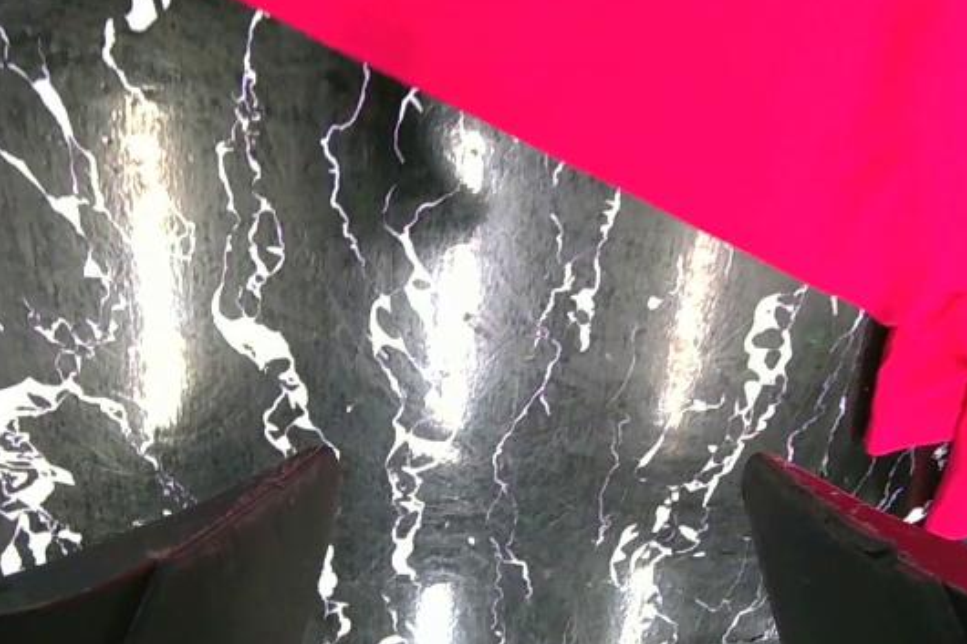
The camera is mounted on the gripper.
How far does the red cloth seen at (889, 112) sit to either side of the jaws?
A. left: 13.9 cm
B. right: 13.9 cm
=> B.
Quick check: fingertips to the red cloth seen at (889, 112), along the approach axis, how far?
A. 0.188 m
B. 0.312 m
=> A.
